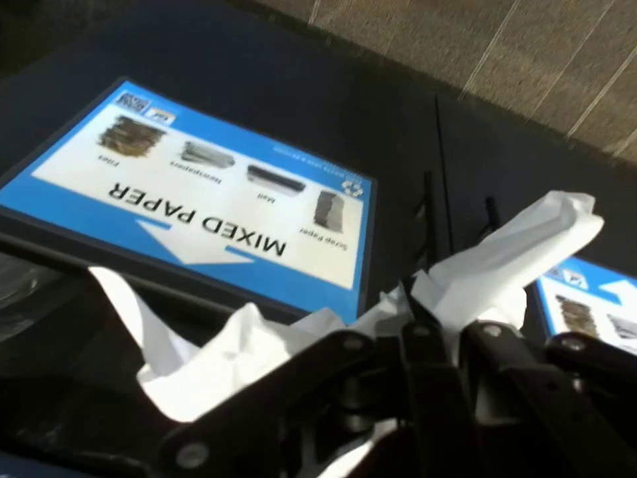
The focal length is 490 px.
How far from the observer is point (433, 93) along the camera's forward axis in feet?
2.733

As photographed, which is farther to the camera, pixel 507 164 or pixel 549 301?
pixel 507 164

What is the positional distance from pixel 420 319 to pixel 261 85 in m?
0.540

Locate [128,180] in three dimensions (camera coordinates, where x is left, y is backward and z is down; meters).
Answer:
(0.157, -0.412, -0.048)

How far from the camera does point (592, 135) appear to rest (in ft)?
3.041

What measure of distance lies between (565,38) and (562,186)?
28.1 centimetres

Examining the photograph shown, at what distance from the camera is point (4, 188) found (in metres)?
0.363

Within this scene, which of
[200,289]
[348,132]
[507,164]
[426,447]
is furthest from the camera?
[507,164]

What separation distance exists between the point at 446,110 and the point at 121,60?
0.499 metres

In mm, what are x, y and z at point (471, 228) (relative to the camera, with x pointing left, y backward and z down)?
(-178, -558, -13)

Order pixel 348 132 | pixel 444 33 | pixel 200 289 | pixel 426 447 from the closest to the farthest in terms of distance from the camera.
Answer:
pixel 426 447, pixel 200 289, pixel 348 132, pixel 444 33

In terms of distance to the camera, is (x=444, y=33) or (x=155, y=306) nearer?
(x=155, y=306)

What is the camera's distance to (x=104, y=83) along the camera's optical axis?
0.503 metres

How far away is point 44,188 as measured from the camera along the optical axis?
0.377 metres

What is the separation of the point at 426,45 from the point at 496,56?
127mm

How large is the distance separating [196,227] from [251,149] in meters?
0.139

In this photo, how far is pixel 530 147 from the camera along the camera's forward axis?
820mm

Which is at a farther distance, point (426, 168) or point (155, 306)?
point (426, 168)

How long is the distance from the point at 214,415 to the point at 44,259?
0.999ft

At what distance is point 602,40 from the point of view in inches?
32.22

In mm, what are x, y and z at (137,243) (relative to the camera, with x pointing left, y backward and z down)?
(134, -368, 3)

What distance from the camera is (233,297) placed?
1.189 feet

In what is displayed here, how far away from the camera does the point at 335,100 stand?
66.7 cm
